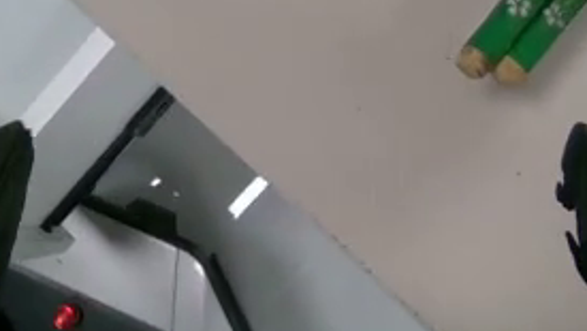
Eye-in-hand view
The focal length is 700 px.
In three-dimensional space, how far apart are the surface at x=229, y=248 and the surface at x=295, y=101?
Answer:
80.7 cm.
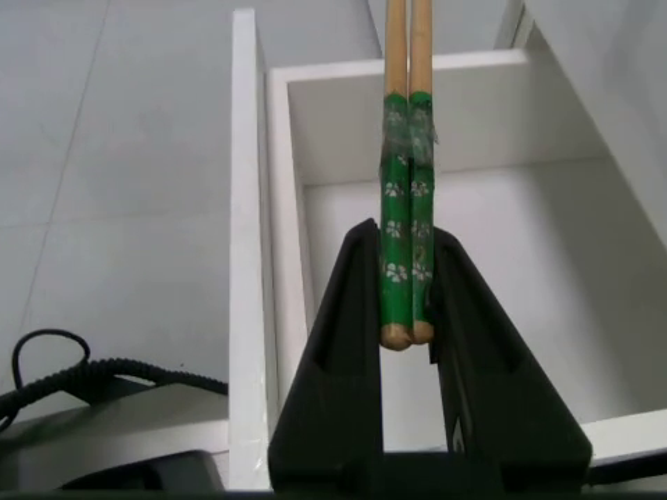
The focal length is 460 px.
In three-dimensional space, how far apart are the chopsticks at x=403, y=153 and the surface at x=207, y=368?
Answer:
72.9 cm.
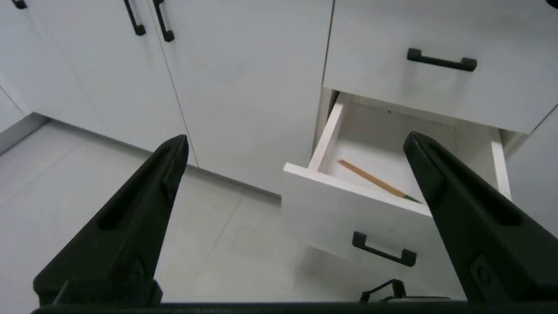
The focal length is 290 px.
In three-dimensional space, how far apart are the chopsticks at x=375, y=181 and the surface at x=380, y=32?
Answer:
31.1 cm.
